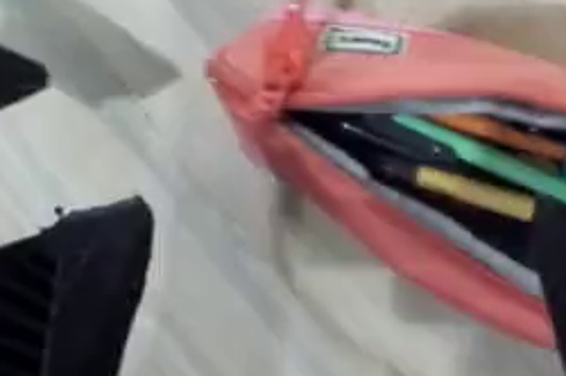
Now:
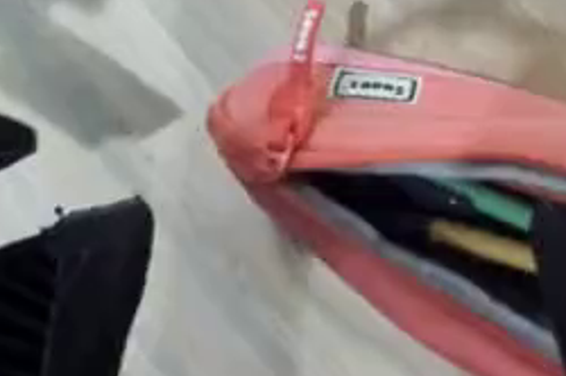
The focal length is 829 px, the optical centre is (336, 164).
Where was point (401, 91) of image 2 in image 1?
[388, 45]
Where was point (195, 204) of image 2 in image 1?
[192, 162]
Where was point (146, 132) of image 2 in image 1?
[145, 92]
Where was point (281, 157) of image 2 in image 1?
[277, 96]
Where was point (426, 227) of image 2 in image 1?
[414, 171]
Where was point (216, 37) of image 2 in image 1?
[212, 1]
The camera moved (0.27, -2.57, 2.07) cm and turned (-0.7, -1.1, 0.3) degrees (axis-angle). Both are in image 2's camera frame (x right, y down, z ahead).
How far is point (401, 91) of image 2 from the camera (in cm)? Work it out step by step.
Same point in image 1: (388, 45)
Lens distortion: small
Corrected for the turn = (388, 45) rotated by (0.7, 1.1, -0.3) degrees = (403, 34)
Shift in y = 34 - 91 = -57 px
Pixels from centre = 34 - 164 = -130 px
Depth = (focal length * move down - pixels from centre * move ahead) / shift = (829 * (-2.57) - (-130) * 2.07) / (-57) = (-2130.53 - (-269.1)) / (-57) = -1861.43 / (-57) = 32.7 cm
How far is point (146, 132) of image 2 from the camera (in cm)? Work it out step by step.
Same point in image 1: (145, 92)
Lens distortion: small
Corrected for the turn = (145, 92) rotated by (0.7, 1.1, -0.3) degrees = (161, 83)
Shift in y = 83 - 132 = -49 px
Pixels from centre = 83 - 164 = -81 px
Depth = (focal length * move down - pixels from centre * move ahead) / shift = (829 * (-2.57) - (-81) * 2.07) / (-49) = (-2130.53 - (-167.67)) / (-49) = -1962.86 / (-49) = 40.1 cm
